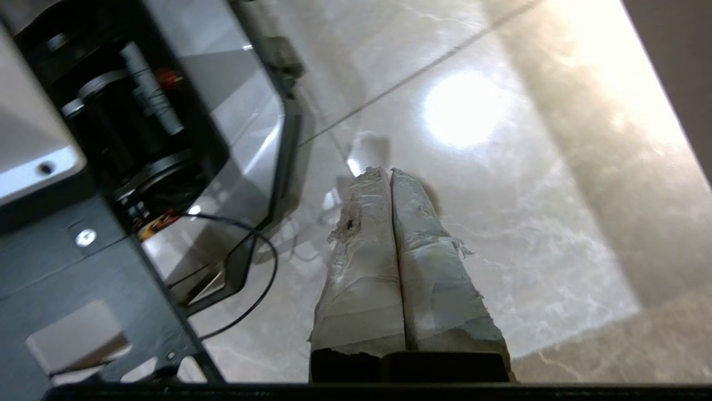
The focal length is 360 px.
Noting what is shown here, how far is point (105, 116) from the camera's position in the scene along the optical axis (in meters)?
0.47

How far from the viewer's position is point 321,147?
723mm

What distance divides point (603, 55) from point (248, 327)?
0.89 meters

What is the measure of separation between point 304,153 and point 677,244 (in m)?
0.70

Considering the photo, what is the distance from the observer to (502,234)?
2.211 feet

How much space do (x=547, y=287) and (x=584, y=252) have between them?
0.302 feet

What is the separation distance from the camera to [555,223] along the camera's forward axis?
65.3 cm

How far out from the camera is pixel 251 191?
1.675 feet

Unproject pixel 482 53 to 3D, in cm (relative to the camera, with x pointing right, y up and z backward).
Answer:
(22.4, 26.7, -63.7)

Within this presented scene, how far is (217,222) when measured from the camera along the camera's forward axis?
52.6 centimetres

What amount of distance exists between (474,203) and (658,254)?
32.9 centimetres

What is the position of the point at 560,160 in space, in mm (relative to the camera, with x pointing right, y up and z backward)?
(365, 76, -637)

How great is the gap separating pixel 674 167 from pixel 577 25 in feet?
0.96

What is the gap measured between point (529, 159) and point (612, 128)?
0.14m

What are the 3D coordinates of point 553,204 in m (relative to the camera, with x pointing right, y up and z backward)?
(0.358, -0.003, -0.649)

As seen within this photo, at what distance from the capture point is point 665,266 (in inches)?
24.67

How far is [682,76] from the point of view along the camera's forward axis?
585mm

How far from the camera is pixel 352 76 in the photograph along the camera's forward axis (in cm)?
68.8
